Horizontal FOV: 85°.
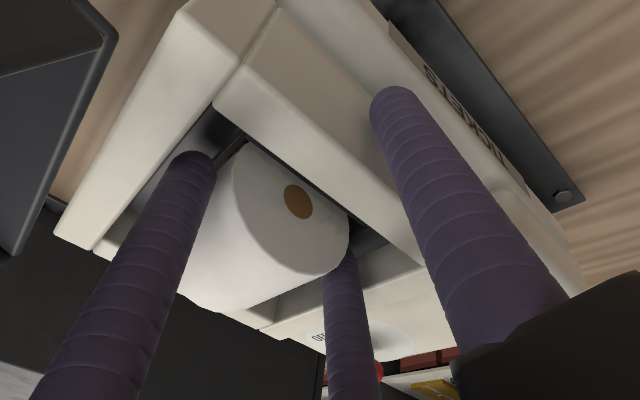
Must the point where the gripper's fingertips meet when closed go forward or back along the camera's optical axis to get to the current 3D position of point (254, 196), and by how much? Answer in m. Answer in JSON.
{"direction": "back", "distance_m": 0.019}

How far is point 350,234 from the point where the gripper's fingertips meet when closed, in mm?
38

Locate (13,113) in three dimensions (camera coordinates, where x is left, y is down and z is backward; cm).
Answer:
(7.9, -2.2, -9.0)

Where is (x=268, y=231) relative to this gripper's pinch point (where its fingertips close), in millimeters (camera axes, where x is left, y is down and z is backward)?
(13, 19, 21)

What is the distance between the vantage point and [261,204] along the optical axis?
123 millimetres

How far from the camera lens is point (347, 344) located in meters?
0.118

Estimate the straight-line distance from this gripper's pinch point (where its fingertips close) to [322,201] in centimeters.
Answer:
1.3

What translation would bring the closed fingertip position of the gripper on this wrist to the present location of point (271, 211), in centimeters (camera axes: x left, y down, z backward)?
(1.3, 1.2, 1.6)

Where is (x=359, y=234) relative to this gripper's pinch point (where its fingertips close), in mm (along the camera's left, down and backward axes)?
(-23, 24, -19)

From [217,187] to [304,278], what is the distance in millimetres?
45

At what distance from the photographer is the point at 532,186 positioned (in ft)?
0.672

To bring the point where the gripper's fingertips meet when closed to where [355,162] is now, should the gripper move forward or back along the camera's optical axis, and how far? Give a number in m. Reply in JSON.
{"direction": "back", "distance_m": 0.036}

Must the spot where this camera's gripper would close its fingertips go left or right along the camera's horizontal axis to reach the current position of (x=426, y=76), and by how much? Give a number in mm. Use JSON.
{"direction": "right", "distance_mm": 47}

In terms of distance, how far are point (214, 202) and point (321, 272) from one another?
0.046m

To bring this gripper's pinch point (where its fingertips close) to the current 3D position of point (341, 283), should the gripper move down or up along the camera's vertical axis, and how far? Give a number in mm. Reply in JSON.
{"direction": "down", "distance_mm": 42}

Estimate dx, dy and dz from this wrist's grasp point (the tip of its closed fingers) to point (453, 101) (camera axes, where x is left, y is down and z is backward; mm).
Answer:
(-62, -34, -10)

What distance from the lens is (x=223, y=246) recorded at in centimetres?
12.2

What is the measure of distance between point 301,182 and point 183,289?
6.6cm

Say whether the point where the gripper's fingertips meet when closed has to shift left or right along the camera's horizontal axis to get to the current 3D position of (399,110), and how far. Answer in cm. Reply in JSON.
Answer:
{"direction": "right", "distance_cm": 2.7}

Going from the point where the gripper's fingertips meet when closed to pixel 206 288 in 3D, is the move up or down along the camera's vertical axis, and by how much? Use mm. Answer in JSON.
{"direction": "down", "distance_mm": 43}
